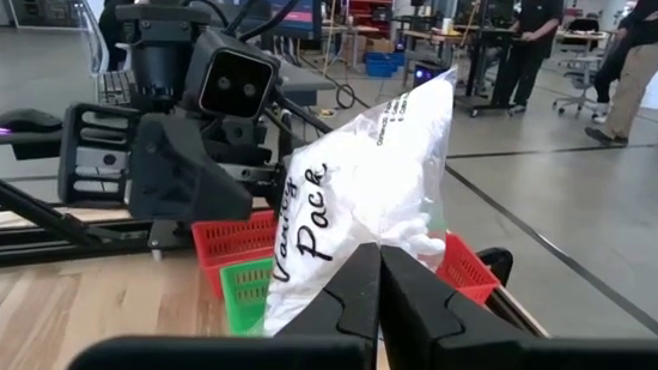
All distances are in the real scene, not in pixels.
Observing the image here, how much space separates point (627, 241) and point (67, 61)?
237.21 inches

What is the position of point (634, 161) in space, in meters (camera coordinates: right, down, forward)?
(2.998, -0.234, 3.680)

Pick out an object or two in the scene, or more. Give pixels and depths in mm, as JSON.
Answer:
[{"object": "white packet", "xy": [365, 177], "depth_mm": 131}]

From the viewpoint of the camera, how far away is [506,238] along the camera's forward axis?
2.35 m

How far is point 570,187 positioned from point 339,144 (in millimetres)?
3544

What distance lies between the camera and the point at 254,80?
0.27 meters

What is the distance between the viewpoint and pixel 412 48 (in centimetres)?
557.6

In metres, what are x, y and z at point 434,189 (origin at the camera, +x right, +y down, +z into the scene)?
(0.036, 0.002, 0.130)

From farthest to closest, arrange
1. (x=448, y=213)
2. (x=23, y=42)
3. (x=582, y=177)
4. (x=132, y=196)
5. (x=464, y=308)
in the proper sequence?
(x=23, y=42)
(x=582, y=177)
(x=448, y=213)
(x=132, y=196)
(x=464, y=308)

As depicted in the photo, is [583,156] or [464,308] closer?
[464,308]

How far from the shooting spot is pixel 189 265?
549 mm

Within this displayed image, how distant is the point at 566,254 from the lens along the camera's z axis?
2.21 metres

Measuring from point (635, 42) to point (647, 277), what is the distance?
265.7cm

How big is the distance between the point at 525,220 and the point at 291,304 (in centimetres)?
277.5

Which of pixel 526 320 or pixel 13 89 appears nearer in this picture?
pixel 526 320

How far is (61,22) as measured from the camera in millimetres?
5405

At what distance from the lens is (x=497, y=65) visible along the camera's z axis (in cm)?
506.6

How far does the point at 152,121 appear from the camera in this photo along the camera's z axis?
0.21m
